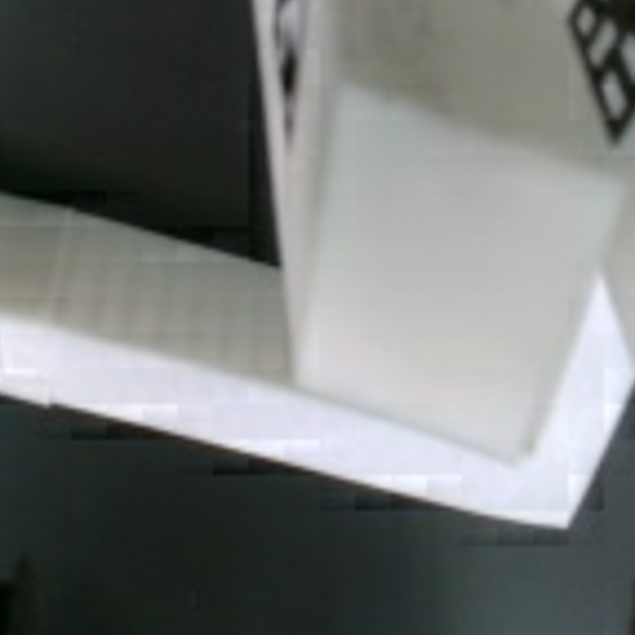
If I'm looking through this camera, how far away is point (495, 321)? In centimetres, please. A rough figure will do. 10
Measure the straight-line distance from point (139, 486) to point (495, 321). In centimetres, please. A rough figure will do. 22
I want to know how far point (86, 130) is from the camera. In centimetres, please. A rough figure will do. 22
What's the distance from my viewpoint to point (139, 486)? In centimetres, please. A rough figure will do. 29
At what distance from the camera does point (242, 86) appear? In centimetres, please. A rough figure will do. 21
what depth is point (481, 95) at
In centimetres, please. A rough figure will do. 9
